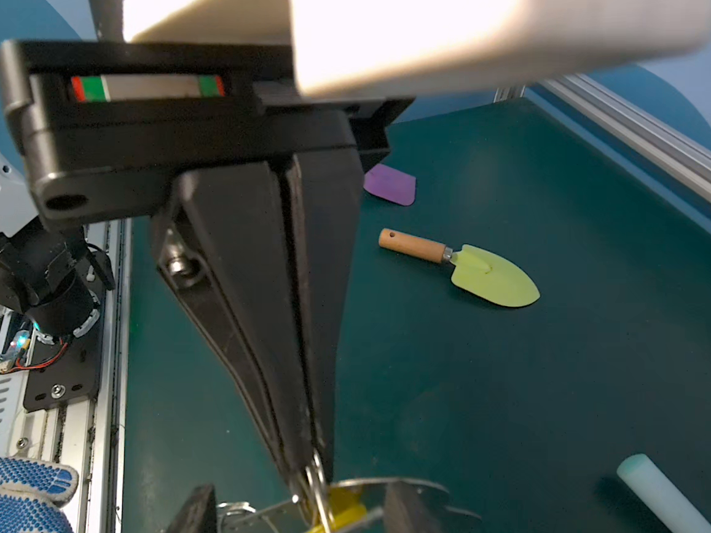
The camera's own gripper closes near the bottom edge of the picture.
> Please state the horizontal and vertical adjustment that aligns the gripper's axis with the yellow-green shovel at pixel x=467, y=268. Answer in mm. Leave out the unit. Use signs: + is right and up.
+205, -132
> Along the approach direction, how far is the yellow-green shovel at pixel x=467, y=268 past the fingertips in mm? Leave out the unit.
365
